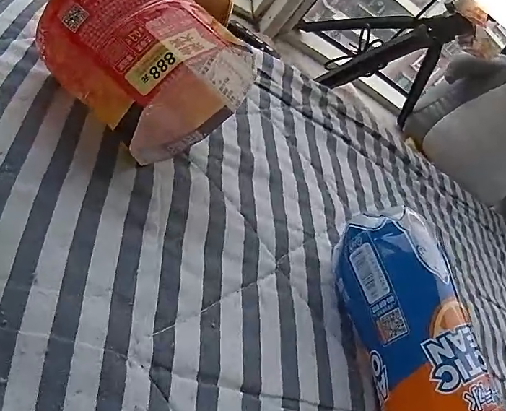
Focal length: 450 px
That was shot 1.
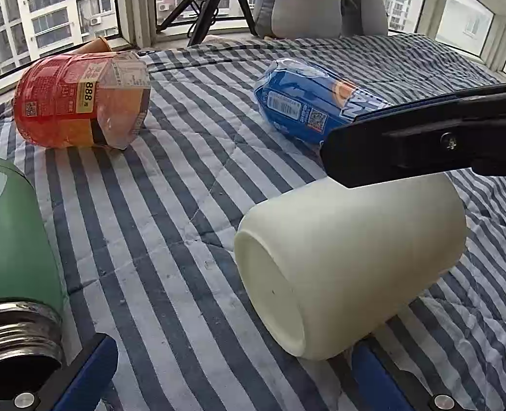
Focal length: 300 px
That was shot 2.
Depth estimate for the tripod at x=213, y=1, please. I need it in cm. roughly 39.3 cm
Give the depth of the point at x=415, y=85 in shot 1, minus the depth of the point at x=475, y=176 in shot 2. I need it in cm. 26.0 cm
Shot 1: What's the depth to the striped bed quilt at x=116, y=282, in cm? roughly 18.5 cm
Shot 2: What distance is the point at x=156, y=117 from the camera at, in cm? roughly 27.4 cm
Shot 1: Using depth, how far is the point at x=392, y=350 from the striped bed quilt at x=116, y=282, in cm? roughly 13.6 cm
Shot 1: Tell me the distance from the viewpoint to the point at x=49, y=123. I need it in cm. roughly 22.1 cm
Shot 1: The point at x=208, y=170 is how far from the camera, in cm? roughly 26.8 cm
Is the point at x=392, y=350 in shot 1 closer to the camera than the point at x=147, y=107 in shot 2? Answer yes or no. yes
